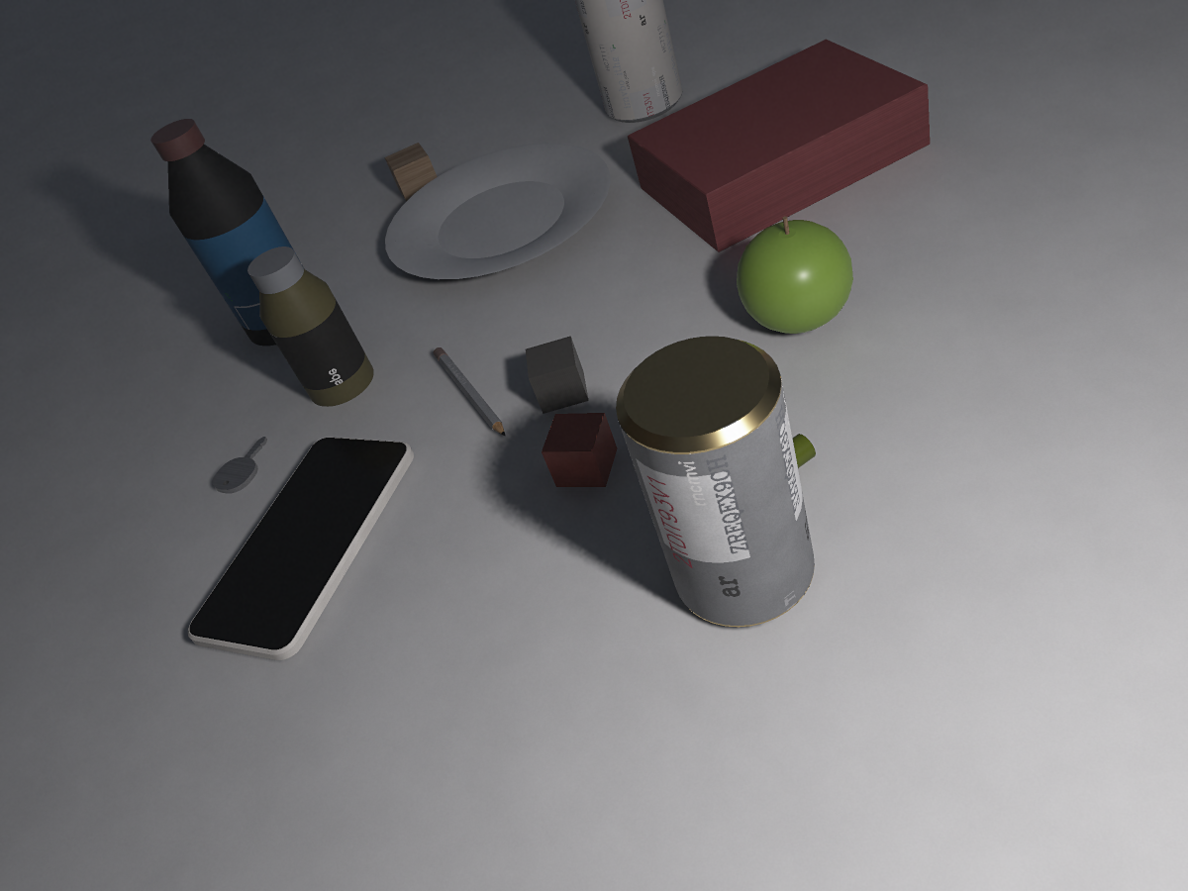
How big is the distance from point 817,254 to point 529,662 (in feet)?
0.87

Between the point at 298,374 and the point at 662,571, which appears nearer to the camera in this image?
the point at 662,571

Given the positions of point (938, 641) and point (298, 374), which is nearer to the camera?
point (938, 641)

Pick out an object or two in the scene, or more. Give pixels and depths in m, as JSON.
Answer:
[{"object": "phone", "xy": [301, 548], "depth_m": 0.557}]

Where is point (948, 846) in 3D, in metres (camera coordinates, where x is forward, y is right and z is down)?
(0.366, 0.129, 0.146)

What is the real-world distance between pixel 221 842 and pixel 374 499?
195 millimetres

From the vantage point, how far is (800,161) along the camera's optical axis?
2.133 ft

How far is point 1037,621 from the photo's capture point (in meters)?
0.42

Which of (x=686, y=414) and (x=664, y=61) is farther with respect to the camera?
(x=664, y=61)

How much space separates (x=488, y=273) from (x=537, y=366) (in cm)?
13.8

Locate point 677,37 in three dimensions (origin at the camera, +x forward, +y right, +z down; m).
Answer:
(0.919, 0.076, -0.373)

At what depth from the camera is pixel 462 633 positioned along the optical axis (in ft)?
1.63

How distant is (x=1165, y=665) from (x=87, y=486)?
2.053 feet

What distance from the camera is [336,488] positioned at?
0.59 meters

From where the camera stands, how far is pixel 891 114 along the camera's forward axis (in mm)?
659

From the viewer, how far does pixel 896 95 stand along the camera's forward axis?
0.66 meters

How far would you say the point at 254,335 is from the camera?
72.7 cm

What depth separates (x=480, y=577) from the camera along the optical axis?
0.52m
